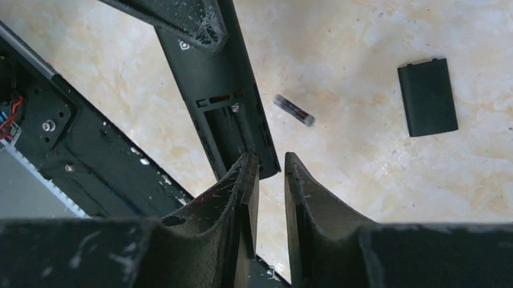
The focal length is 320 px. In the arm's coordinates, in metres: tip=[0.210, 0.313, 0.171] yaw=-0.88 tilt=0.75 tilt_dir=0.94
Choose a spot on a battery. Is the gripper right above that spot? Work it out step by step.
Battery: pixel (304, 118)
Spot straight below the gripper: (310, 113)
Error right in the picture ≈ -0.005 m
Error up in the picture ≈ -0.005 m
Picture right, in the arm's axes = (cos(yaw), sin(yaw)) = (cos(-0.88), sin(-0.88)) = (0.637, -0.771)
Picture up, in the arm's axes = (-sin(yaw), cos(yaw)) = (0.771, 0.637)
Move = error right × picture right + error up × picture up = -0.005 × (0.637, -0.771) + (-0.005) × (0.771, 0.637) = (-0.007, 0.001) m
Target = tip + move = (0.210, 0.313) + (-0.007, 0.001) = (0.203, 0.314) m
Length of the move = √((-0.007)² + 0.001²) = 0.007 m
Lined up (within 0.02 m)? 0.007 < 0.02, so yes
